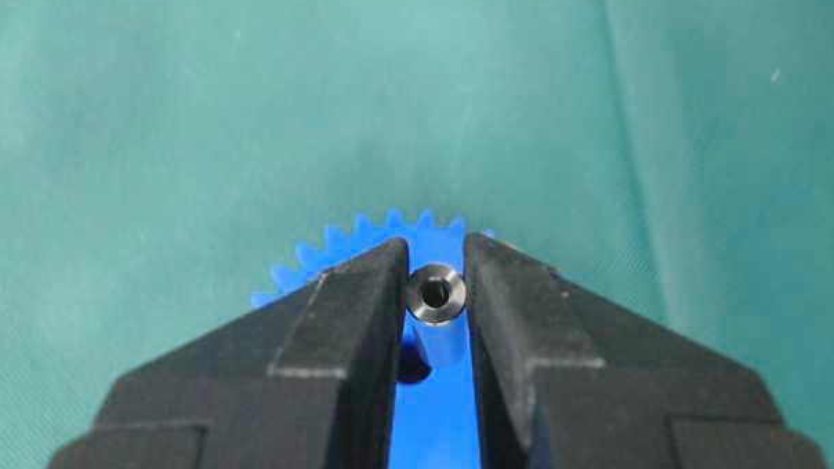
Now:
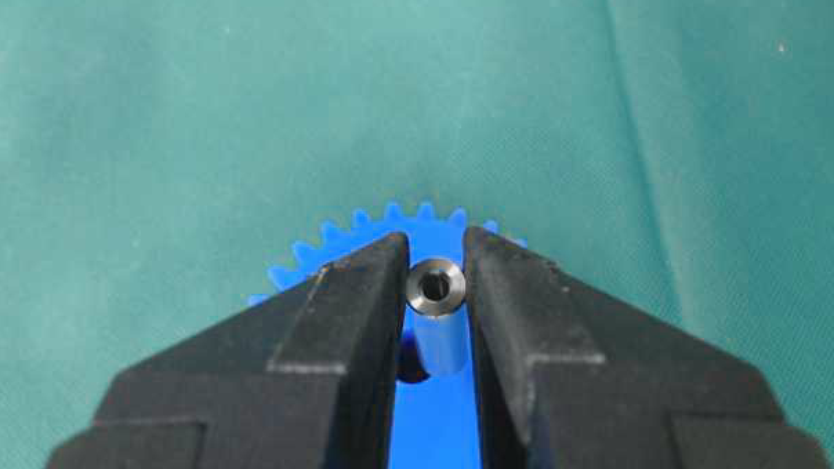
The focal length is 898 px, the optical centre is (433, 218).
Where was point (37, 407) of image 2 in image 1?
[40, 395]
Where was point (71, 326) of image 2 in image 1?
[76, 317]
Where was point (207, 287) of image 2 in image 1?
[211, 284]
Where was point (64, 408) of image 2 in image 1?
[66, 397]
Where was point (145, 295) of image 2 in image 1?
[150, 290]
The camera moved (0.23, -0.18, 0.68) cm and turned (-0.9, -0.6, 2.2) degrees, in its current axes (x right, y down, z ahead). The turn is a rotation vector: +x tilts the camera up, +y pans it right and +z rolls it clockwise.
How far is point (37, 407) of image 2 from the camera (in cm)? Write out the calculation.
Match in image 1: (40, 395)
Lens distortion: small
With the camera's turn undone = (40, 395) rotated by (0.9, 0.6, -2.2) degrees = (59, 394)
Shift in x = 59 − 37 = 22 px
Pixels from centre = 59 − 433 = -374 px
Depth = (focal length × move right − pixels from centre × move ahead) ÷ shift = (898 × 0.23 − (-374) × 0.68) ÷ 22 = (206.54 − (-254.32)) ÷ 22 = 460.86 ÷ 22 = 20.9 cm
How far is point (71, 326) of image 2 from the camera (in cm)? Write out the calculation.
Match in image 1: (76, 317)
Lens distortion: small
With the camera's turn undone = (76, 317) rotated by (0.9, 0.6, -2.2) degrees = (91, 316)
Shift in x = 91 − 71 = 20 px
Pixels from centre = 91 − 433 = -342 px
Depth = (focal length × move right − pixels from centre × move ahead) ÷ shift = (898 × 0.23 − (-342) × 0.68) ÷ 20 = (206.54 − (-232.56)) ÷ 20 = 439.1 ÷ 20 = 22.0 cm
